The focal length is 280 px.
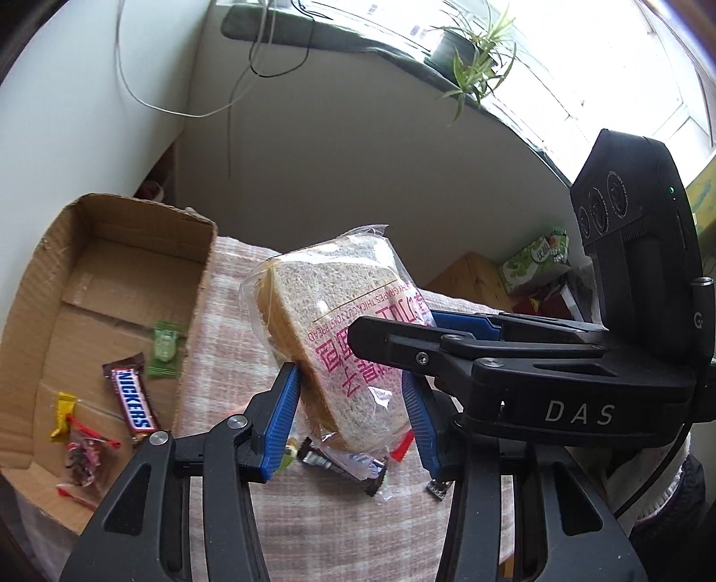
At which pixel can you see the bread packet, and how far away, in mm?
(340,340), 116 mm

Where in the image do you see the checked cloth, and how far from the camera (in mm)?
[233, 358], 217 mm

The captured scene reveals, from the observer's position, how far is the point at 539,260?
2.628ft

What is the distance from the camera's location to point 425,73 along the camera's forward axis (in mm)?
400

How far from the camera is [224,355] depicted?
0.706 ft

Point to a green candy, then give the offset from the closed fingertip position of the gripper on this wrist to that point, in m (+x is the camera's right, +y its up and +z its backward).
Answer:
(164,348), offset (-0.154, -0.007, -0.055)

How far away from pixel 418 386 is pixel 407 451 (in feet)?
0.65

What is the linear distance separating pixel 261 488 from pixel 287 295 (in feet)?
0.58

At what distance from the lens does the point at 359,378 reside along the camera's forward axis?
116 millimetres

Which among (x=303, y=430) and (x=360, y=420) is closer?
(x=360, y=420)

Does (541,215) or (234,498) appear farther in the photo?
(541,215)

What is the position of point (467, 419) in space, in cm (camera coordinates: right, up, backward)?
(3.0, -3.2, -6.2)

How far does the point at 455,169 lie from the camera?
0.61 meters

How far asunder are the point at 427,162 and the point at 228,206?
54.6 cm

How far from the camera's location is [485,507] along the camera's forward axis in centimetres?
4.2

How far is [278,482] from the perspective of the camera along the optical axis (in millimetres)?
185

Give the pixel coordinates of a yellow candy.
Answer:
(63, 414)

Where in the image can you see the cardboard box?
[27, 323]

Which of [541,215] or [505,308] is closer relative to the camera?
[541,215]

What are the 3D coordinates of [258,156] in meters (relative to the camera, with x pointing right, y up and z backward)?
(-0.222, 0.331, -0.559)

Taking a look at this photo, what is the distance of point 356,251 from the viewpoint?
0.458 feet

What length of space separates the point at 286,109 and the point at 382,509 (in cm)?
66.8
